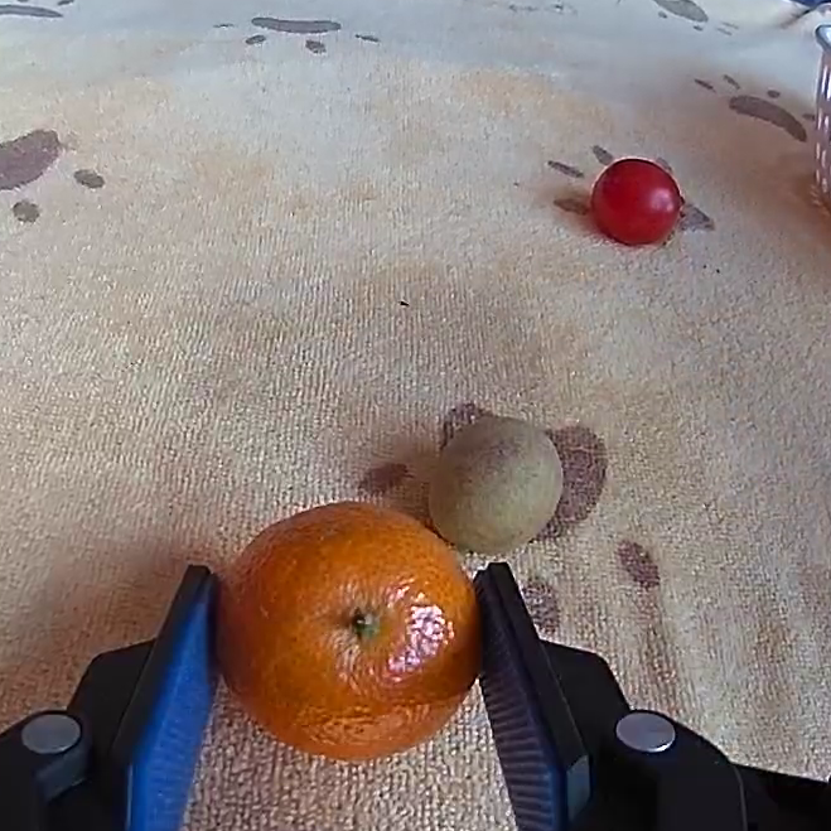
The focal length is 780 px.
Query: Of the two sideways gaps around the tomato at (638, 201), is the gap to the left border the smaller one?
Result: no
Query: Sorting the tomato at (638, 201) and the larger orange at (343, 615) by pixel row counted from the top, largest first, which ends up first in the list: the larger orange at (343, 615) or the tomato at (638, 201)?
Result: the larger orange
Query: A rangefinder aimed at the tomato at (638, 201) accidentally measured the larger orange at (343, 615) instead. Is the resulting reading for the tomato at (638, 201) too low or too high?
Result: too low
Query: If someone named the wrong side of the larger orange at (343, 615) for the tomato at (638, 201) from the camera's view, which side would the error say: left or right?
Result: left
